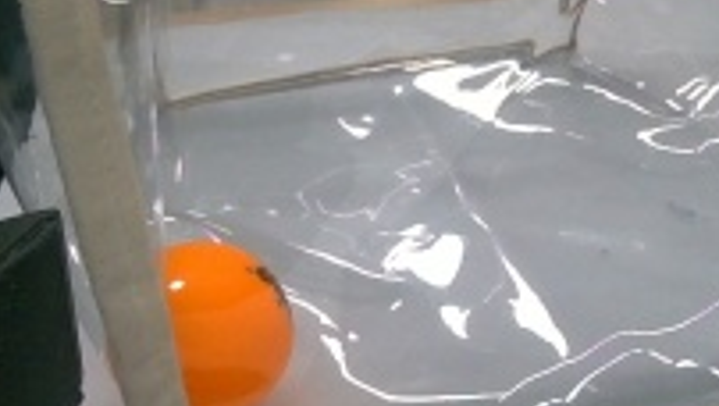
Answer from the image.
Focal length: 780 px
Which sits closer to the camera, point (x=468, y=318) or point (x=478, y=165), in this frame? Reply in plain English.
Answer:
Point (x=468, y=318) is nearer.
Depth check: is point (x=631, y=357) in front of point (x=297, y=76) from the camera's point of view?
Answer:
Yes
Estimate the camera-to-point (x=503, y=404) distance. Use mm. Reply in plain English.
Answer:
Point (x=503, y=404) sits about 187 mm away.
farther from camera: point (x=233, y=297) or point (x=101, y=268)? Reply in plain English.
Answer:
Point (x=233, y=297), by depth.
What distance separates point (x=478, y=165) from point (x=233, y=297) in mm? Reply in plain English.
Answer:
Around 145 mm, point to point.
